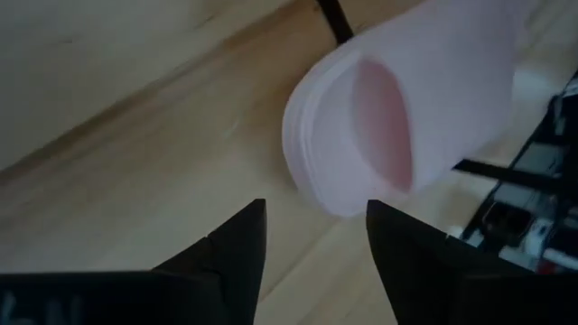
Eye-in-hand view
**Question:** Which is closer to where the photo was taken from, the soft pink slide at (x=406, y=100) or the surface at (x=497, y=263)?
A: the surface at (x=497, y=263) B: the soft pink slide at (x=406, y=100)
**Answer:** A

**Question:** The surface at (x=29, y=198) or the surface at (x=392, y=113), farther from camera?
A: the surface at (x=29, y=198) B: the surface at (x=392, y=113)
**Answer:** B

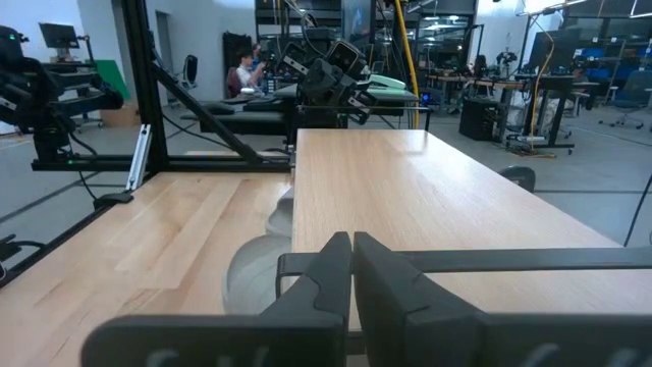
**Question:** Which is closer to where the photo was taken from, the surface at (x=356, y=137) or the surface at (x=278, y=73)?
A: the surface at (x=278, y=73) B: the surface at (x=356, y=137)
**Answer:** B

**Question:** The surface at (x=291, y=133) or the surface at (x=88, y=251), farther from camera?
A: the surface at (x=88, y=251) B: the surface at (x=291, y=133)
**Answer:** B

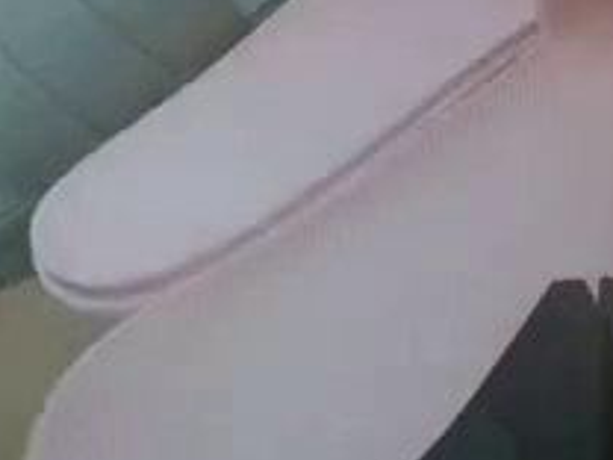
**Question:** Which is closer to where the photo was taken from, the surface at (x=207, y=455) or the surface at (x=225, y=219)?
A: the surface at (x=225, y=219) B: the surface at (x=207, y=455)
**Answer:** B

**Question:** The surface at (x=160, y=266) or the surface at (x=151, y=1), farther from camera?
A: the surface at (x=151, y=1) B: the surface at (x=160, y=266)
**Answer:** A

